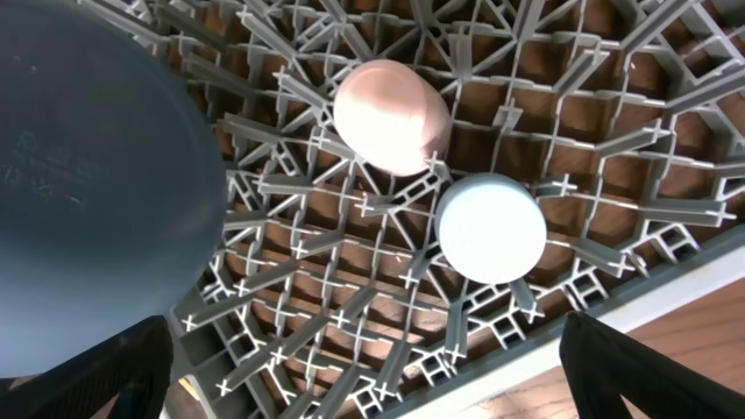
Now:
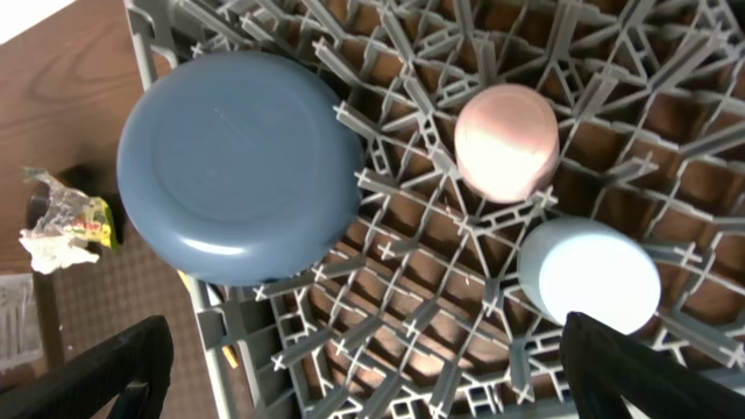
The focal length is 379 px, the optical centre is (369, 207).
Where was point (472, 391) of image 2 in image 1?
[425, 363]
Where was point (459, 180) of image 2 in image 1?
[365, 164]
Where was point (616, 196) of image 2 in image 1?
[511, 145]
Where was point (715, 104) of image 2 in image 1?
[572, 41]
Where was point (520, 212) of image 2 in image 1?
[429, 181]
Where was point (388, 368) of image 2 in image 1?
[344, 362]
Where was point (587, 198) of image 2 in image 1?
[485, 153]
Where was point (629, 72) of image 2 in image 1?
[493, 26]
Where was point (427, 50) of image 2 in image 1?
[307, 44]
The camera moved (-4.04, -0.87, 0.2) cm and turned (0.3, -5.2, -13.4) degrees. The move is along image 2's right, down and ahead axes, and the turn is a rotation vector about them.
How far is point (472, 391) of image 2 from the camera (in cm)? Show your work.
Same point in image 1: (425, 363)
Lens distortion: small
With the camera's turn undone = (425, 363) rotated by (-0.3, 5.2, 13.4) degrees = (422, 380)
Disparity in x = 422 - 472 = -50 px
Pixels from centre = 422 - 369 = 53 px
Depth = (focal length * move right - pixels from centre * move ahead) / disparity = (379 * (-4.04) - 53 * 0.2) / (-50) = (-1531.16 - 10.6) / (-50) = -1541.76 / (-50) = 30.8 cm
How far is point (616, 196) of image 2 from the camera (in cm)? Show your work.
Same point in image 1: (511, 145)
Lens distortion: small
With the camera's turn undone = (511, 145) rotated by (-0.3, 5.2, 13.4) degrees = (562, 185)
Disparity in x = 562 - 616 = -54 px
Pixels from centre = 562 - 369 = 193 px
Depth = (focal length * move right - pixels from centre * move ahead) / disparity = (379 * (-4.04) - 193 * 0.2) / (-54) = (-1531.16 - 38.6) / (-54) = -1569.76 / (-54) = 29.1 cm
